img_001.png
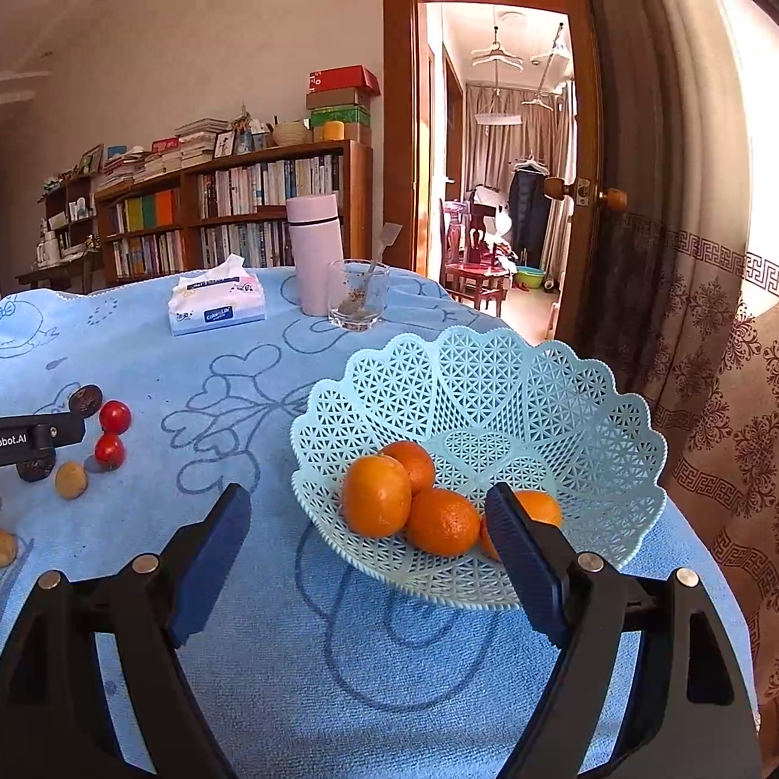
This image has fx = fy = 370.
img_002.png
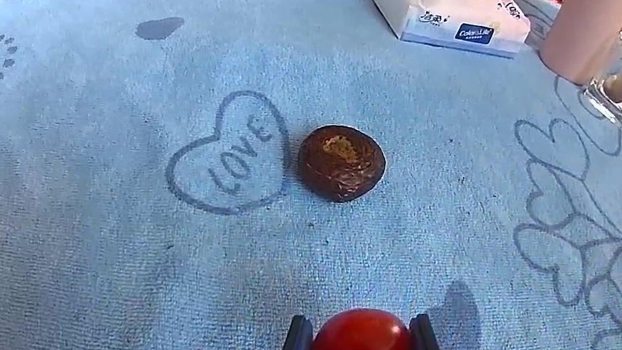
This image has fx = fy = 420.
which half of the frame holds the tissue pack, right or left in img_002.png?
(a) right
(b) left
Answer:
(a)
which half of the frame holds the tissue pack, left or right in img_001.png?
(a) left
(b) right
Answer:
(a)
